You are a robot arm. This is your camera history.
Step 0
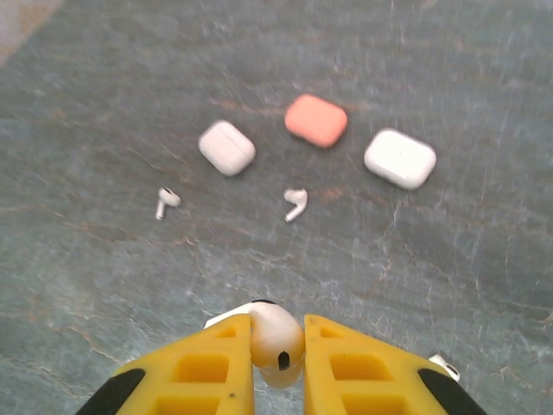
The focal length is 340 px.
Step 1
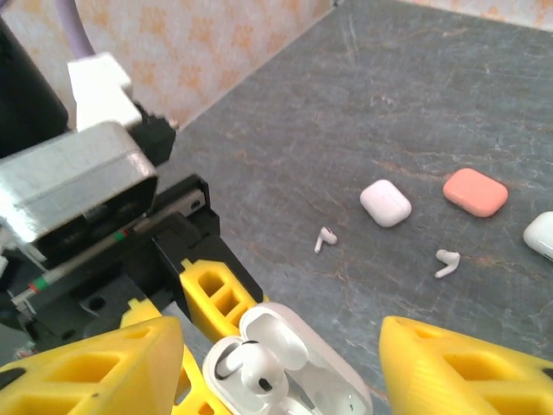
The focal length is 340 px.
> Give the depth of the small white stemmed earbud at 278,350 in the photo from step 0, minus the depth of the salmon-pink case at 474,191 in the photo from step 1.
-284 millimeters
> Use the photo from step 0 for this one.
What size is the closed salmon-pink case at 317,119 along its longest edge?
About 63 millimeters
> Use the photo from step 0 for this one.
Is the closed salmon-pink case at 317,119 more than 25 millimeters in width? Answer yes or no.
Yes
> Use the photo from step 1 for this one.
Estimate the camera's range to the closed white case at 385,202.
About 396 millimeters
